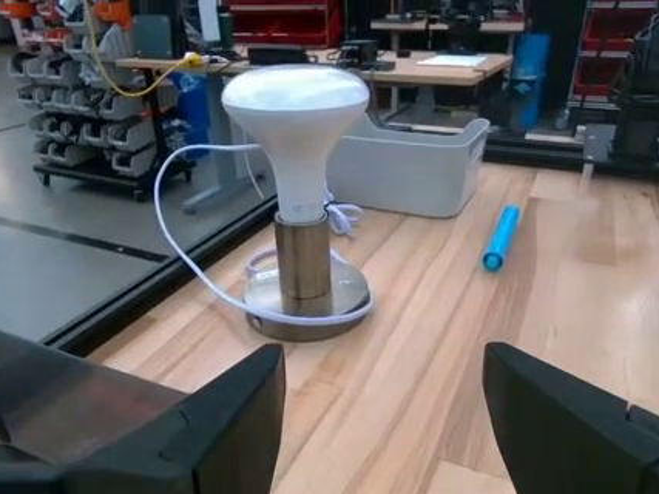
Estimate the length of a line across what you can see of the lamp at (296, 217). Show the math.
Real span ≈ 18.6 cm
Opposite edges: (295, 65), (297, 340)
Apparent span = √((297 - 295)² + (340 - 65)²) = 275 px
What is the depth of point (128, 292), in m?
0.400
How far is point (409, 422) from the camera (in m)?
0.294
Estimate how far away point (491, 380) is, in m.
0.103
